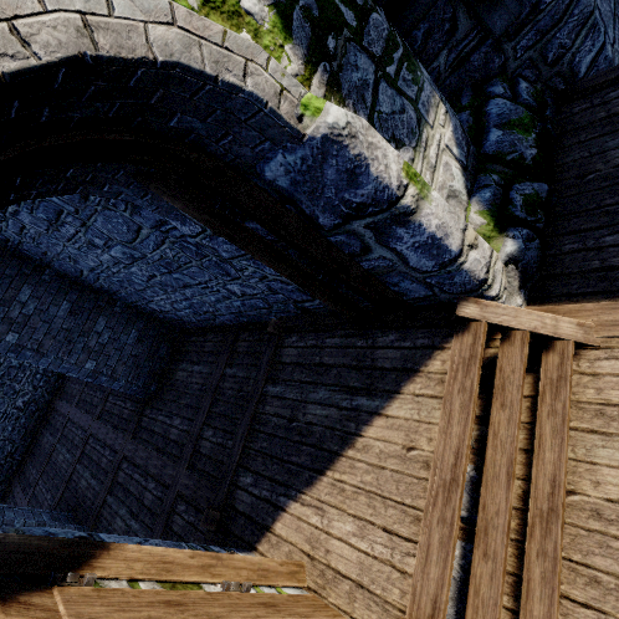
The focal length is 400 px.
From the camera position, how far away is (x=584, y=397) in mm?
3182

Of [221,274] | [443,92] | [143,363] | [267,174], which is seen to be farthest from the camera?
[143,363]

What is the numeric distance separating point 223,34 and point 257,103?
35 cm

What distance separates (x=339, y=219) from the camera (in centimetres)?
304

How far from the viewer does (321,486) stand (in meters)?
3.98

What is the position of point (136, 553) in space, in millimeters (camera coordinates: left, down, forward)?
(1180, 1659, 2743)

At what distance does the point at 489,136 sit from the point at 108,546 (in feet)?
15.7

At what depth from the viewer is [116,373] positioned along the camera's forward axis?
8.85 m

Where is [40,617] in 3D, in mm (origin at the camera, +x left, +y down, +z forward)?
(1307, 1492, 1964)

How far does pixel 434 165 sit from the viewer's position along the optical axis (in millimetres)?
3494

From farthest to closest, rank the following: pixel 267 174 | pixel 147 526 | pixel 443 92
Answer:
pixel 147 526 → pixel 443 92 → pixel 267 174

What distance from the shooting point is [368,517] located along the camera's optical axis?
3477 mm

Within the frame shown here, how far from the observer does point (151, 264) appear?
6008 millimetres

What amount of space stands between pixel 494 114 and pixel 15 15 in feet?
13.7

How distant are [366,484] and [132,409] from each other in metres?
7.97

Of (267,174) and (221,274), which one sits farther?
(221,274)

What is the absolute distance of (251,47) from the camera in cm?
210

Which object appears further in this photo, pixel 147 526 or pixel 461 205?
pixel 147 526

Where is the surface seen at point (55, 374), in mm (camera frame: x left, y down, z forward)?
(10702, 2734, 16795)

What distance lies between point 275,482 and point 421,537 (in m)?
1.90

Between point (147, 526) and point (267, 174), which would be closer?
point (267, 174)

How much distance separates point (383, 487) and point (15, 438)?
17.7 m

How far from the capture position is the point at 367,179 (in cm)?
259
